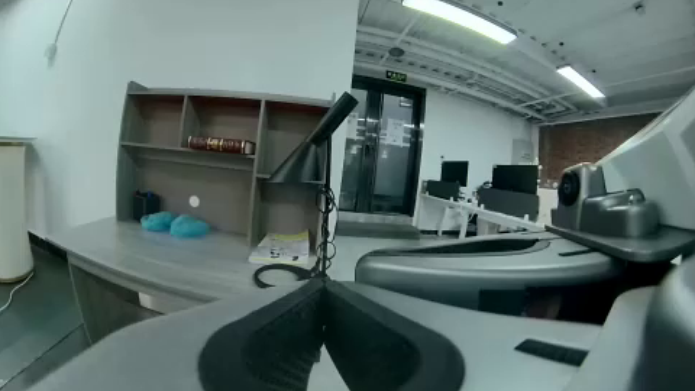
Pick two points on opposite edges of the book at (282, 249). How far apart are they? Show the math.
Physical size ~ 19.8 cm
Edge pixels: (254, 249), (309, 249)
Size in the image = 309 - 254 = 55 px
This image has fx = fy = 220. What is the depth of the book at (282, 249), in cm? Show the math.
Distance = focal length * physical size / size in the image = 220 * 19.8 / 55 = 79.2 cm
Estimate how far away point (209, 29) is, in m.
0.862
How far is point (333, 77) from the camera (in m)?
0.920
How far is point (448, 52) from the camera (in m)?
2.643
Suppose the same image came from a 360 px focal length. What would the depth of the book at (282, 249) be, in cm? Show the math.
Distance = focal length * physical size / size in the image = 360 * 19.8 / 55 = 129.6 cm
